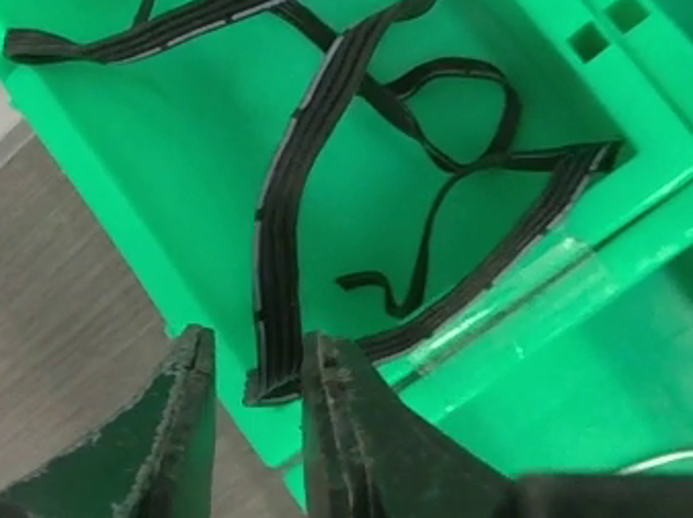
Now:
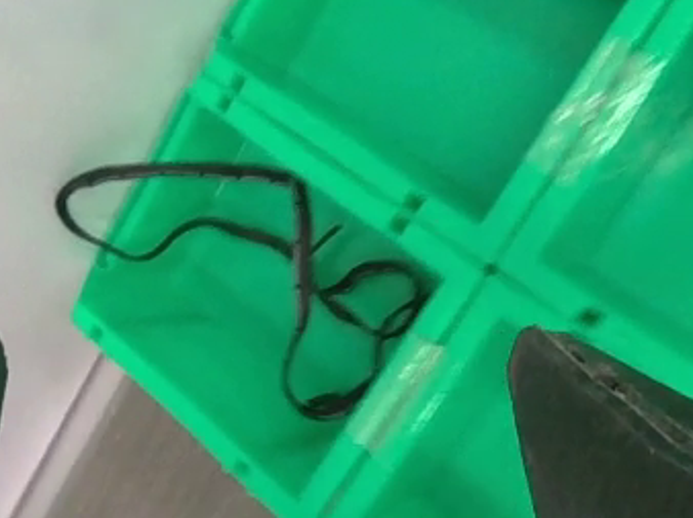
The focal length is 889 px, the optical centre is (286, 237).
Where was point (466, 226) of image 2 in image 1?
out of view
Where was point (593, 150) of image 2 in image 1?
out of view
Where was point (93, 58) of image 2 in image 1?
out of view
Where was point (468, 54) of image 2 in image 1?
out of view
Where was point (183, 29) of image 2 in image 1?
out of view
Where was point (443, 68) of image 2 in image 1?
out of view
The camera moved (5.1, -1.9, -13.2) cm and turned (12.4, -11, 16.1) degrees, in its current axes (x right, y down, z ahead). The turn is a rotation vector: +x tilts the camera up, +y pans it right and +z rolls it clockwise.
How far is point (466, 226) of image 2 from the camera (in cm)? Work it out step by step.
In image 1: out of view, so can't triangulate
Depth by eye ~ 29.9 cm
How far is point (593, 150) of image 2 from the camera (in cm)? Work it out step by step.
In image 1: out of view, so can't triangulate
Depth by eye ~ 28.0 cm
